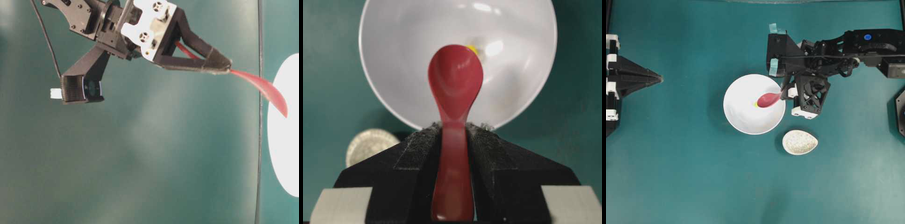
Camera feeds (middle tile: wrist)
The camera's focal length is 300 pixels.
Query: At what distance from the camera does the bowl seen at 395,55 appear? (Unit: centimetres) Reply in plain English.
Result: Looking through the camera, the bowl seen at 395,55 is about 26.7 cm away.
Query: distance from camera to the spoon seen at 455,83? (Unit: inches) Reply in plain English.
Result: From where the picture was taken, the spoon seen at 455,83 is about 6.6 in away.
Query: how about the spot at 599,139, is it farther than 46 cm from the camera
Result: no
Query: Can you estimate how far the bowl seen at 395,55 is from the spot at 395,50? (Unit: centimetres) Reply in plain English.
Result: The direct distance between the spot at 395,50 and the bowl seen at 395,55 works out to 0.5 cm.
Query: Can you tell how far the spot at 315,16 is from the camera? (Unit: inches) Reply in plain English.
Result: The spot at 315,16 appears at a camera distance of 12.0 in.
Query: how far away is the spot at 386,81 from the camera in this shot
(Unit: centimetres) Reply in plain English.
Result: The spot at 386,81 sits 25.3 cm from the camera.
